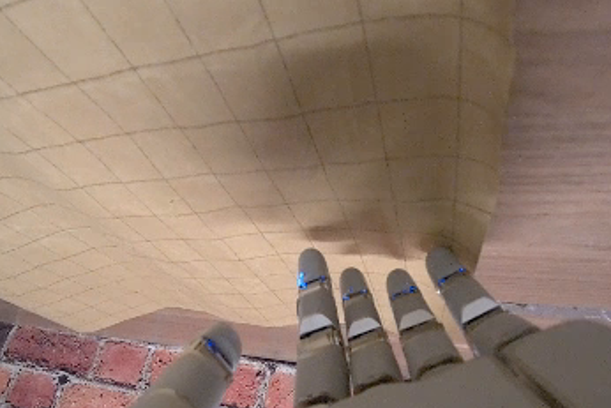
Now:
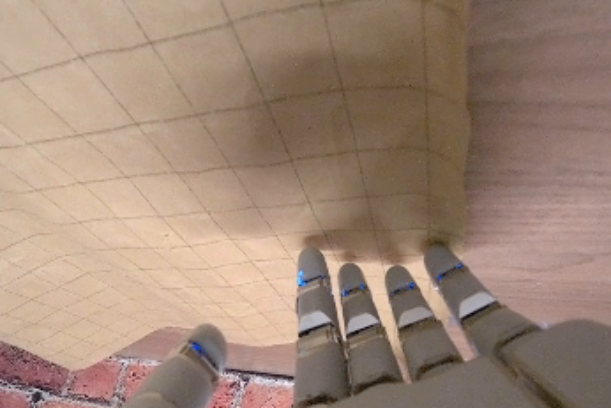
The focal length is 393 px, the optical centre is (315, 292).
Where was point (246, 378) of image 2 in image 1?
[270, 366]
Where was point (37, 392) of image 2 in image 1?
[64, 375]
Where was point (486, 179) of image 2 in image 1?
[560, 131]
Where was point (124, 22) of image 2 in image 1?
out of view
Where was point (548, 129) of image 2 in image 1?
out of view
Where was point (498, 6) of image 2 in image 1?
out of view
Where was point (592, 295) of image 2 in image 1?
out of view
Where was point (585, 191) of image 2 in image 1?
out of view
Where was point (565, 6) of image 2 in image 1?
out of view
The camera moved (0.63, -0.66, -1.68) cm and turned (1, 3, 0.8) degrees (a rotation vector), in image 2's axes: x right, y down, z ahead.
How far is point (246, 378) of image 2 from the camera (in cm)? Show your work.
Match in image 1: (270, 366)
Lens distortion: small, but non-square pixels can throw off triangulation
Estimated depth ≈ 56.9 cm
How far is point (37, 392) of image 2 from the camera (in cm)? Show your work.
Match in image 1: (64, 375)
Lens distortion: small, but non-square pixels can throw off triangulation
Estimated depth ≈ 63.2 cm
